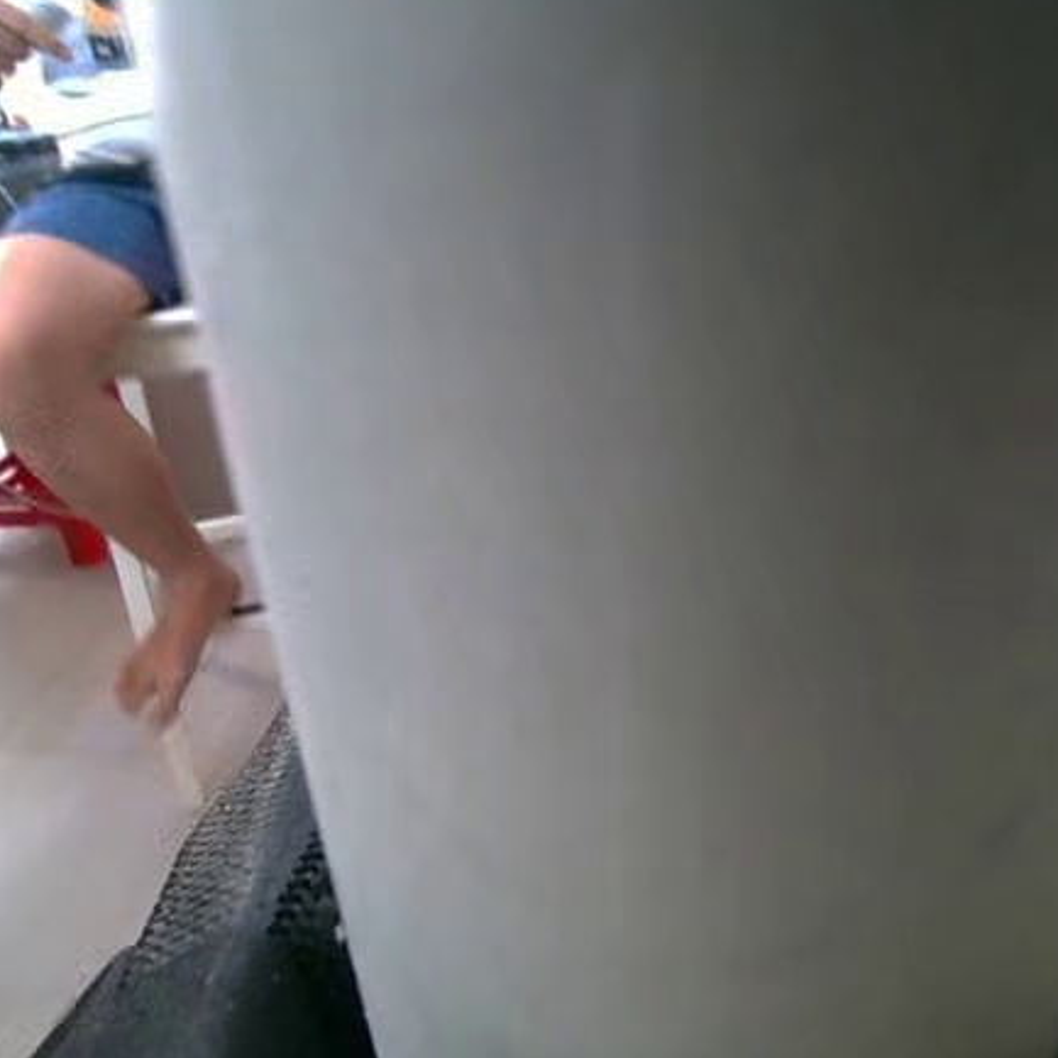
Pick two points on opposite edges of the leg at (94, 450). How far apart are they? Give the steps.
True size ≈ 50.9 cm
Endpoints: (23, 235), (178, 700)
Apparent size = √((178 − 23)² + (700 − 235)²) = 490 px
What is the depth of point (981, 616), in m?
0.049
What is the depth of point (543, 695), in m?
0.053
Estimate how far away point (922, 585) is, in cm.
4.9
